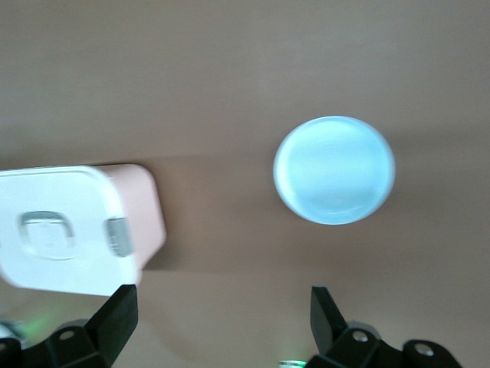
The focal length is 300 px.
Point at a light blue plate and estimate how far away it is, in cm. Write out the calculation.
Location: (334, 164)
Edges: (273, 170), (394, 170)
Span in pixels = 394 - 273 = 121 px
Actual span ≈ 19.4 cm
Depth = focal length × actual span / span in pixels = 300 × 19.4 / 121 = 48.1 cm
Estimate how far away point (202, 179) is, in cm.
58.2
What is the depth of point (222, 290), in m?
0.650
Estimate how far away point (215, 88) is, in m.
0.522
